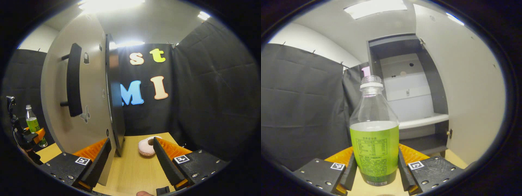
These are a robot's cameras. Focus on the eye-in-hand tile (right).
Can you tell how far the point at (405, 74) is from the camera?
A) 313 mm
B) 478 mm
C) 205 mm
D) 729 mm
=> D) 729 mm
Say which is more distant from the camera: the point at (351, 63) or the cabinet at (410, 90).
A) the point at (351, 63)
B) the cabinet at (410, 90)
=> A) the point at (351, 63)
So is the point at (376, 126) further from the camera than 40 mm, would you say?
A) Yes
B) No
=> A) Yes
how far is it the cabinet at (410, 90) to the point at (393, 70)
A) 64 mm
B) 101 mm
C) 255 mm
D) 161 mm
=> C) 255 mm
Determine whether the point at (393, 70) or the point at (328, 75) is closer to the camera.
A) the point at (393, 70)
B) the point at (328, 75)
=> A) the point at (393, 70)
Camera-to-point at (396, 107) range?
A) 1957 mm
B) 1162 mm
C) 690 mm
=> C) 690 mm
